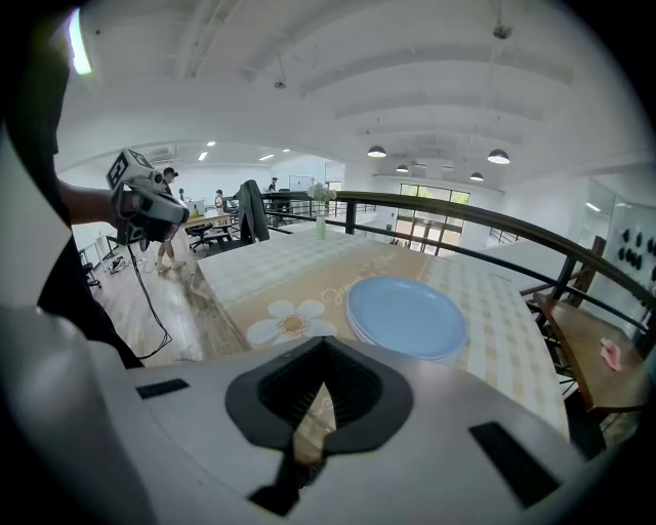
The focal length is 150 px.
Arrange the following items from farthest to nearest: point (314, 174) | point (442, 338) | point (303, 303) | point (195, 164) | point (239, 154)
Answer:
point (314, 174) → point (239, 154) → point (195, 164) → point (303, 303) → point (442, 338)

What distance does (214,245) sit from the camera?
1.606 m

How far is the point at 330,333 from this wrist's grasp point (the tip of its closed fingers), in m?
0.207

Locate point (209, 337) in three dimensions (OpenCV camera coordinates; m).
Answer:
(-0.974, 0.633, 1.030)

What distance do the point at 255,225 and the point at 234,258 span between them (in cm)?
98.7

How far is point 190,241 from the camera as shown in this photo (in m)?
2.802

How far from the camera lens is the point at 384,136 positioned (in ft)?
12.756

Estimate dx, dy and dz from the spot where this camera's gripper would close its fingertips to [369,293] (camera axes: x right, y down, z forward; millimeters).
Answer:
(113, 27, 266)

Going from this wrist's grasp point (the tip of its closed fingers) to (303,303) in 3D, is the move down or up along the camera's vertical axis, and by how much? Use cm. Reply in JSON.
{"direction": "down", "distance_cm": 5.0}

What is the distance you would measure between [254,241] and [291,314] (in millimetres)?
1413

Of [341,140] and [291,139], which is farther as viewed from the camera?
[341,140]

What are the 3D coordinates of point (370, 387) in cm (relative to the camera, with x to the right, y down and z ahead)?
(2.2, 6.4, 6.5)

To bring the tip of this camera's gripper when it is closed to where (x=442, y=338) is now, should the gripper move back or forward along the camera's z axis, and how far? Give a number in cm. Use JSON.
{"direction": "forward", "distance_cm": 13.4}

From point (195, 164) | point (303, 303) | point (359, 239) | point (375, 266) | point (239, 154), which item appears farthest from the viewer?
point (239, 154)

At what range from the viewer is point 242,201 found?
1.325 metres

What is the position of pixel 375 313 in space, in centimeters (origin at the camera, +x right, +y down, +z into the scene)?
(10.8, 11.4, 32.4)

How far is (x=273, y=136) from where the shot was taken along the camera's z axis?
3253mm

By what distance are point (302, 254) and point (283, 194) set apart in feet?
3.340

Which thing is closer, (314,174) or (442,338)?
(442,338)

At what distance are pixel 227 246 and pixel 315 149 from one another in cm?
419.7

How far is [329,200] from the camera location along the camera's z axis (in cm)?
80.1

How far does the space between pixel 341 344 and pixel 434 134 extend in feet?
18.407

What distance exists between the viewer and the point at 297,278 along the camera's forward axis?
48.3 centimetres

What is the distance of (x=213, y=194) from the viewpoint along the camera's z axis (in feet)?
13.179

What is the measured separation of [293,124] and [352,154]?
7.691 feet

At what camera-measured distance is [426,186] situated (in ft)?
16.246
